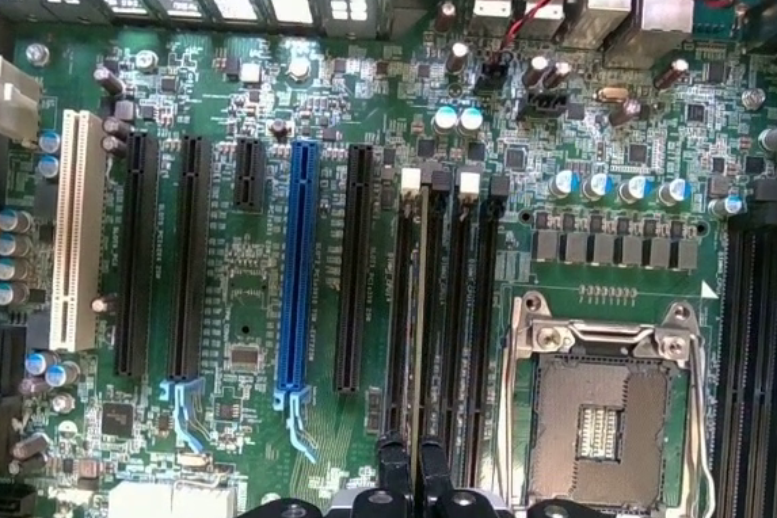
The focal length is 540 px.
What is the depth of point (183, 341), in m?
0.194
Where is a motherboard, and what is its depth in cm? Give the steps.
Pixel: (338, 242)
Endpoints: (4, 314), (721, 294)
Size in pixels = √((721 − 4)² + (314 − 294)²) = 717 px
True size ≈ 27.3 cm
Depth = focal length × true size / size in pixels = 540 × 27.3 / 717 = 20.6 cm
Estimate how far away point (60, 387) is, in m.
0.205
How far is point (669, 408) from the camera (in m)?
0.198
